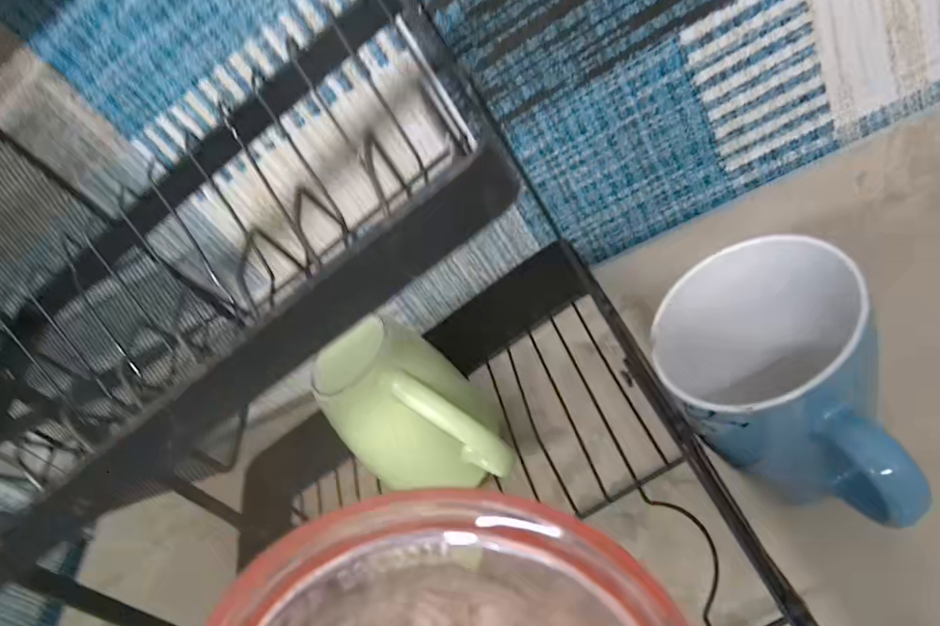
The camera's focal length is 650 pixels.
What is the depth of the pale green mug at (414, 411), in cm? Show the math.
Real span ≈ 7.9 cm
Opposite edges: (363, 462), (457, 370)
Apparent span = √((457 − 363)² + (462 − 370)²) = 132 px
Distance = focal length × real span ÷ apparent span = 650 × 7.9 ÷ 132 = 38.9 cm
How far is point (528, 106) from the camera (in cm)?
44.2
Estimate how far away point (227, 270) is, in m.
0.557
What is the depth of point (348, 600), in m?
0.090
